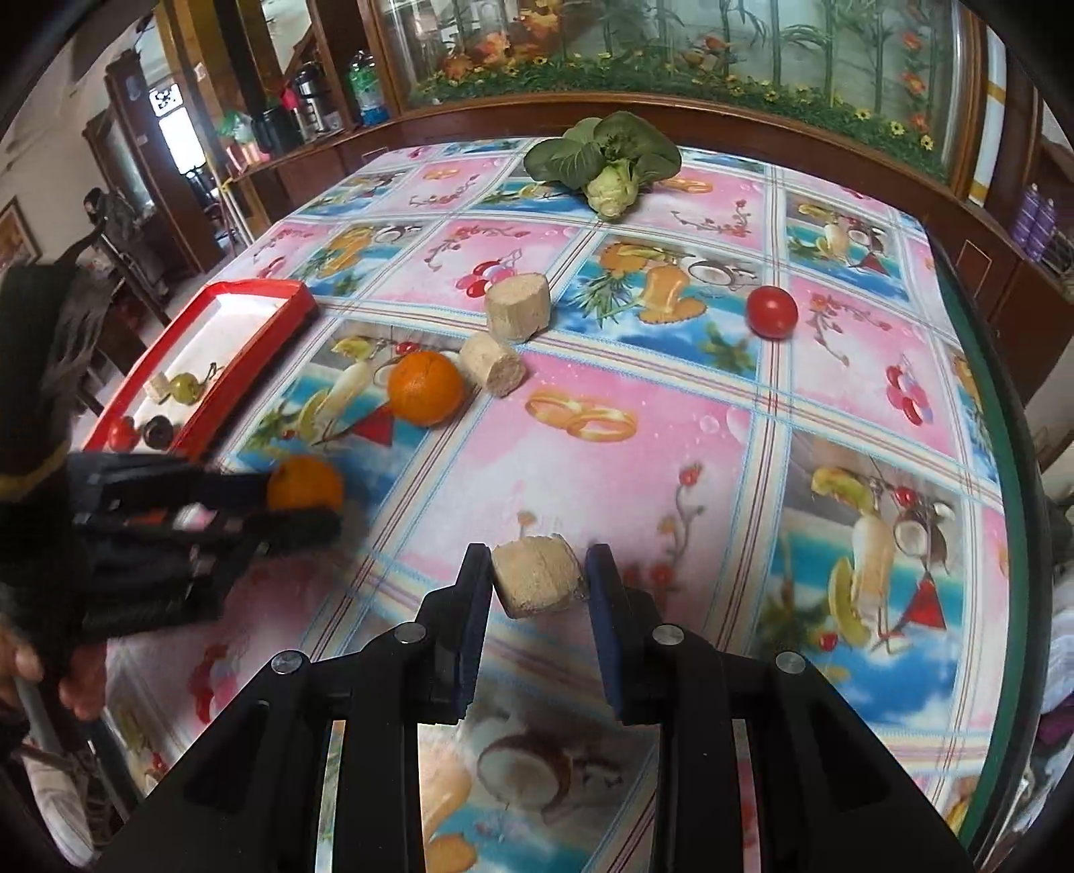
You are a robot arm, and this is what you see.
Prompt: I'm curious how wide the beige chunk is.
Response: 2.2 cm

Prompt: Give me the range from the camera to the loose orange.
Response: 17.5 cm

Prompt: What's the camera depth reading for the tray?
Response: 23.0 cm

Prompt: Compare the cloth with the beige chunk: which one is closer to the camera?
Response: the beige chunk

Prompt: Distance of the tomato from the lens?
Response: 18.7 cm

